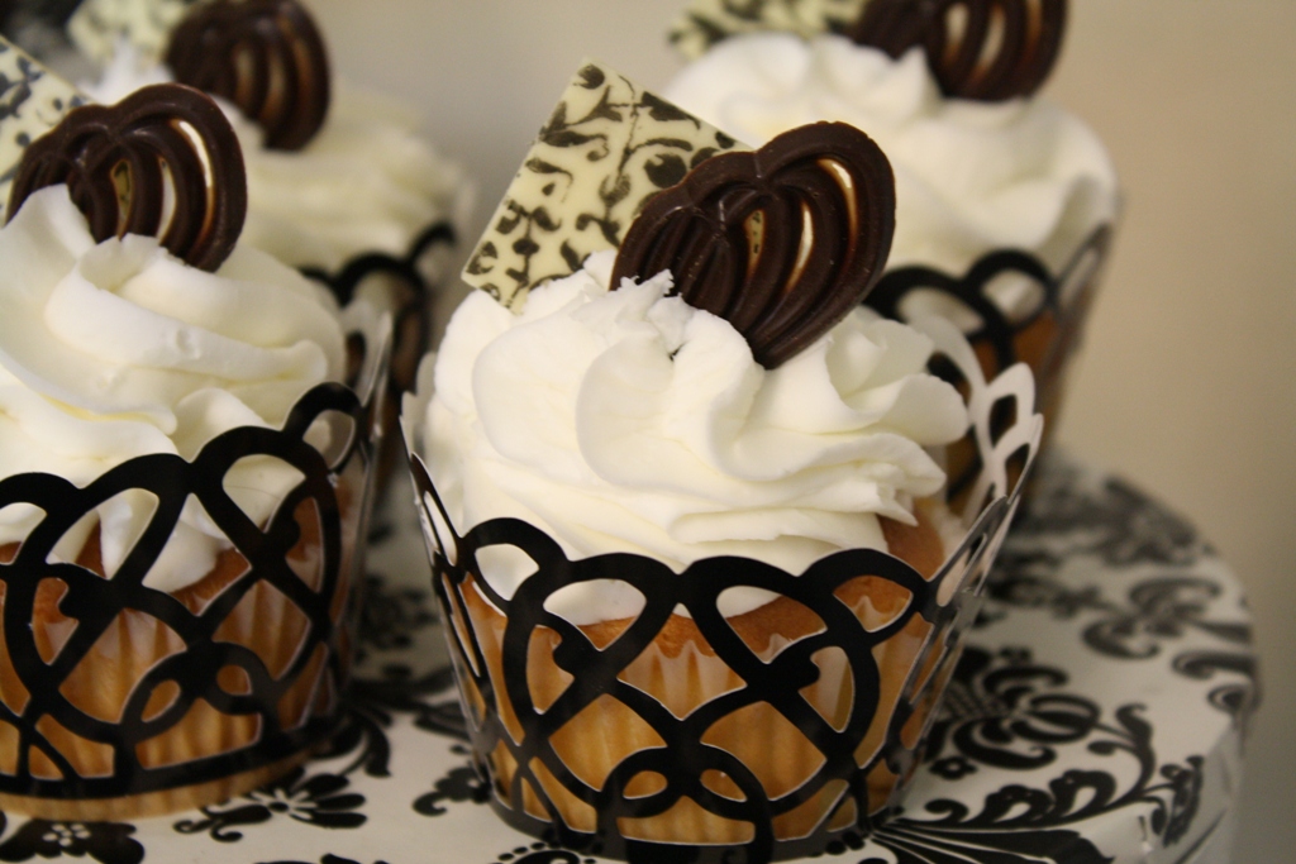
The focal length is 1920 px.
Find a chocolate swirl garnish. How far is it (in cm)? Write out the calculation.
Pixel: (772, 234)
Endpoints: (614, 283), (895, 196)
Size in pixels = sqrt((895 - 614)^2 + (283 - 196)^2) = 294 px
Physical size ≈ 3.8 cm
Depth = focal length * physical size / size in pixels = 1920 * 3.8 / 294 = 24.8 cm
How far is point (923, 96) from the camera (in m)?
0.334
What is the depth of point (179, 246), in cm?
26.8
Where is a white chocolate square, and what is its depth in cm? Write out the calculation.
Pixel: (587, 180)
Endpoints: (476, 286), (667, 103)
Size in pixels = sqrt((667 - 476)^2 + (286 - 103)^2) = 265 px
Physical size ≈ 3.5 cm
Depth = focal length * physical size / size in pixels = 1920 * 3.5 / 265 = 25.4 cm
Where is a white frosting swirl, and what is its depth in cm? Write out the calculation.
Pixel: (676, 432)
Endpoints: (427, 420), (952, 439)
Size in pixels = sqrt((952 - 427)^2 + (439 - 420)^2) = 525 px
Physical size ≈ 6.7 cm
Depth = focal length * physical size / size in pixels = 1920 * 6.7 / 525 = 24.5 cm
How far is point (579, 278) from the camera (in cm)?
25.6
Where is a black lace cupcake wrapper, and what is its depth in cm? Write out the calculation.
Pixel: (1003, 325)
Endpoints: (867, 297), (1087, 313)
Size in pixels = sqrt((1087 - 867)^2 + (313 - 297)^2) = 221 px
Physical size ≈ 3.8 cm
Depth = focal length * physical size / size in pixels = 1920 * 3.8 / 221 = 33.0 cm
